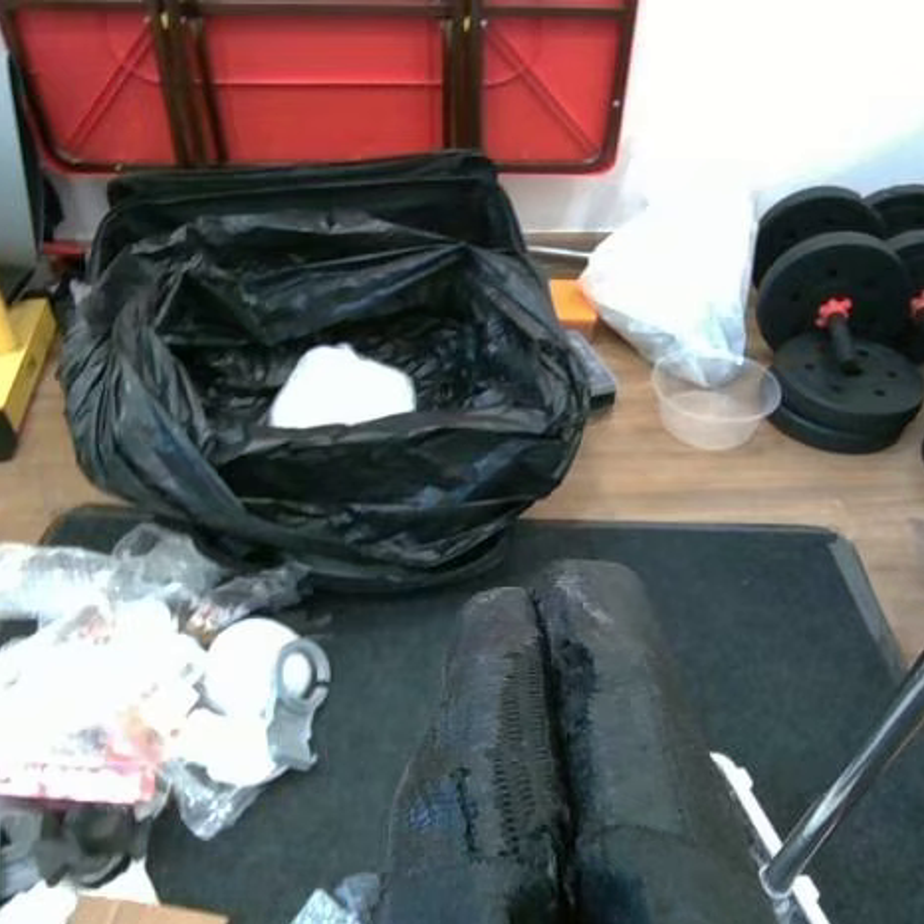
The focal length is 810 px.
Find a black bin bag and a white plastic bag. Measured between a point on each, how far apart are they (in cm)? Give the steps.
Black bin bag: pixel (191, 332), depth ≈ 85.7 cm
White plastic bag: pixel (671, 276), depth ≈ 113.6 cm
Gap across the image ≈ 58.6 cm
Depth gap = 113.6 − 85.7 = 27.9 cm
Straight-line distance = √(gap across the image² + depth gap²) = √(58.6² + 27.9²) = 64.9 cm
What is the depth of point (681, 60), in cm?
119.3
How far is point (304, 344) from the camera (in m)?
0.933
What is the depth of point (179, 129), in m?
1.069
